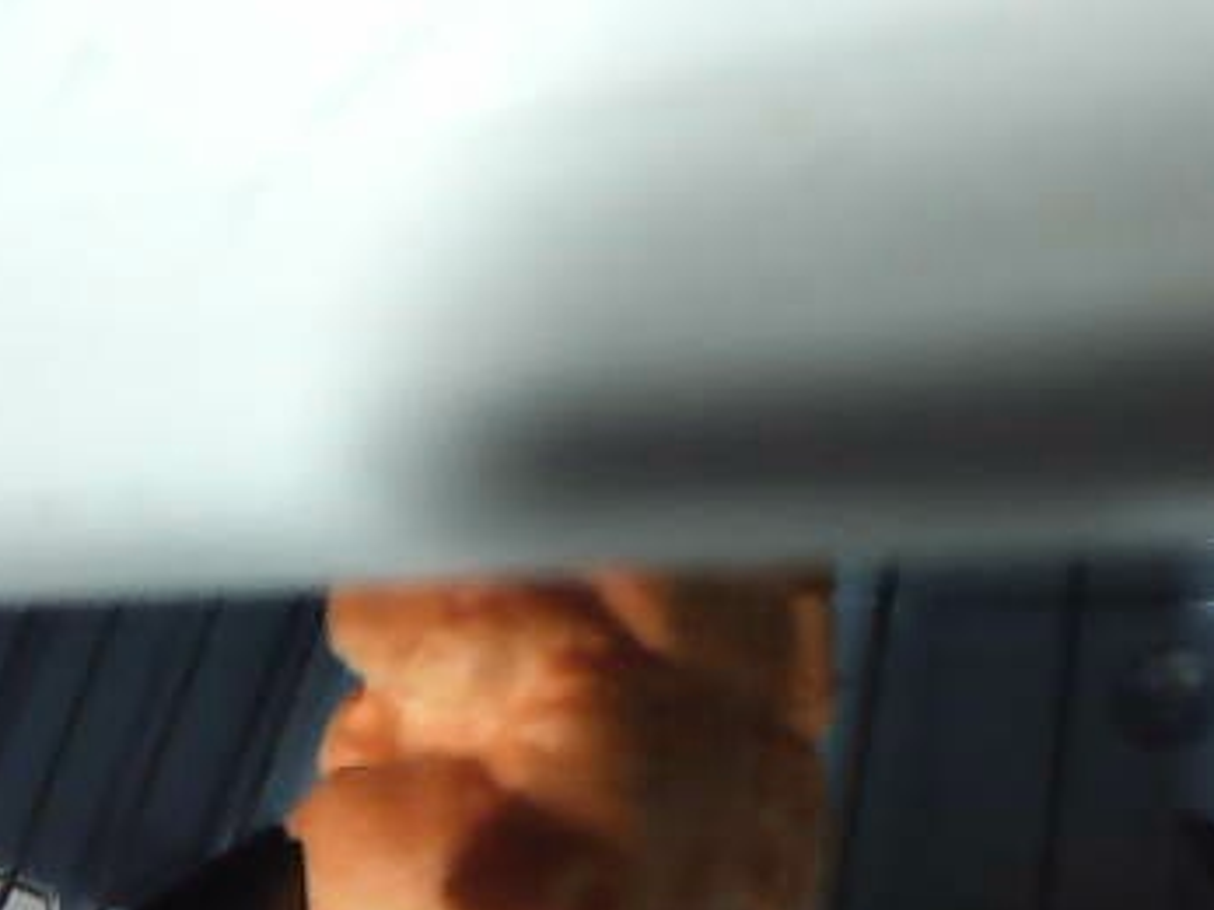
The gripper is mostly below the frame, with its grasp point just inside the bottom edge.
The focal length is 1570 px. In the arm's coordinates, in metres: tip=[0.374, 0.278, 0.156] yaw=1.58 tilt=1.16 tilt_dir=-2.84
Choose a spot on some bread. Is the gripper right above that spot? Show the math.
Bread: pixel (558, 824)
Going straight down, the gripper lands at: (743, 874)
Offset right in the image ~ -0.016 m
Offset up in the image ~ 0.008 m
Image right, in the arm's axes = (cos(yaw), sin(yaw)) = (cos(1.58), sin(1.58)) = (-0.009, 1.000)
Image up, in the arm's axes = (-sin(yaw), cos(yaw)) = (-1.000, -0.009)
Move = offset right * image right + offset up * image up = -0.016 * (-0.009, 1.000) + 0.008 * (-1.000, -0.009) = (-0.008, -0.016) m
New position = tip + move = (0.374, 0.278) + (-0.008, -0.016) = (0.366, 0.262) m
Distance to move = sqrt((-0.008)**2 + (-0.016)**2) = 0.018 m
Lined up (within 0.02 m)? 0.018 < 0.02, so yes
